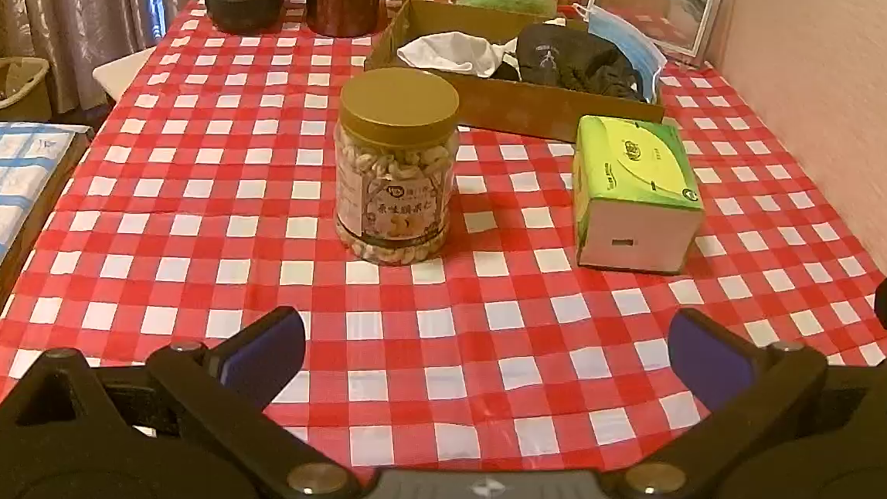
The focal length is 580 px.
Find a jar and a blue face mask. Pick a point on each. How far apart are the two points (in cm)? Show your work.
Jar: pixel (396, 135), depth: about 40.8 cm
Blue face mask: pixel (637, 48), depth: about 68.8 cm
Offset across the image: about 28.3 cm
Depth offset = 68.8 - 40.8 = 28.0 cm
Total distance = sqrt(offset across the image^2 + depth offset^2) = sqrt(28.3^2 + 28.0^2) = 39.8 cm
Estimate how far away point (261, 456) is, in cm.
6.3
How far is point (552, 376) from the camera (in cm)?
39.8
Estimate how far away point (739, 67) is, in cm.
81.5
